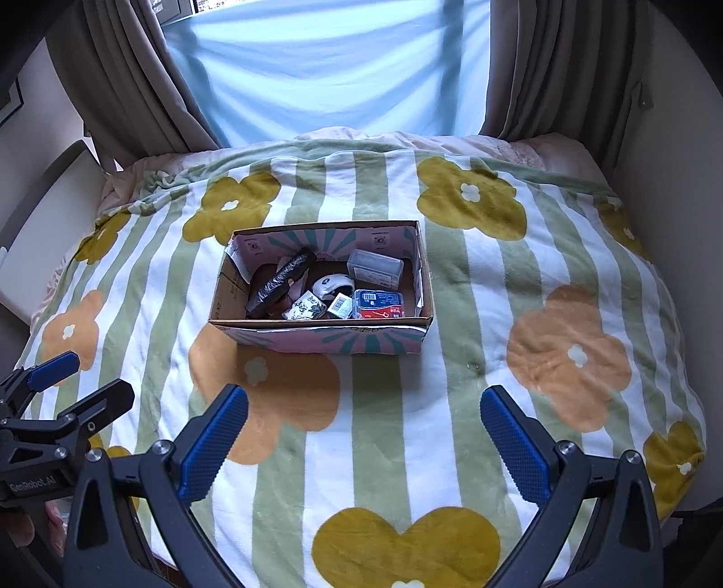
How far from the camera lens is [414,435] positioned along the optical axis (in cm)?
35.9

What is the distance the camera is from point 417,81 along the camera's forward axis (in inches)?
28.36

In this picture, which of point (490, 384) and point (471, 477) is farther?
point (490, 384)

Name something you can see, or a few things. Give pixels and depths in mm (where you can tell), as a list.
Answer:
- box (316, 337): 391 mm
- black roll (281, 283): 435 mm
- blue pack (377, 304): 415 mm
- bed (475, 281): 460 mm
- clear case (375, 268)

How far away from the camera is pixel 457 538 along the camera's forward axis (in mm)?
253

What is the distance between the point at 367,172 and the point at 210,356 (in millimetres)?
525

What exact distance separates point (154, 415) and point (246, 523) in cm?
25.5

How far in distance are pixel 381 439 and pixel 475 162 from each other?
25.52 inches

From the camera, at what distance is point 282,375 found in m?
0.42

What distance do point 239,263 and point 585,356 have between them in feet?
2.09

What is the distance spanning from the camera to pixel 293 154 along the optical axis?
63.5cm

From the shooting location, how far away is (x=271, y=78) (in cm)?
69.4

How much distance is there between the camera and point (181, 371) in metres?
0.41

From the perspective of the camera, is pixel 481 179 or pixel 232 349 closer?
pixel 232 349

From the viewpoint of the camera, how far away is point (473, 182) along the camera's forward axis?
54.5 cm

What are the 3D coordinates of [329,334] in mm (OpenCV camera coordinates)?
(-46, 35, 381)

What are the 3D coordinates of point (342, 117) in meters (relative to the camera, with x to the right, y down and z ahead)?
(-0.075, -0.718, 0.858)

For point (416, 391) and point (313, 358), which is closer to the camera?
point (416, 391)
